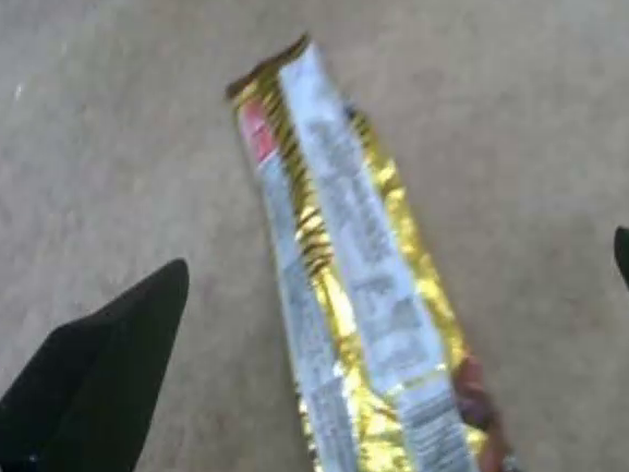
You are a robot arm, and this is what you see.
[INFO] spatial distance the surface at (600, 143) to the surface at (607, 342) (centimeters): 7.9
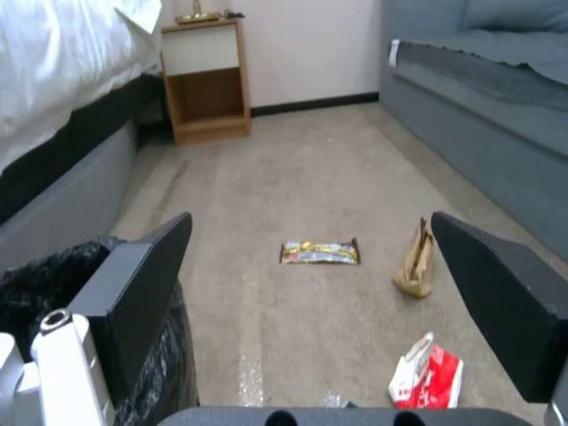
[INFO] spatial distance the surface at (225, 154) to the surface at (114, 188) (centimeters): 52.0
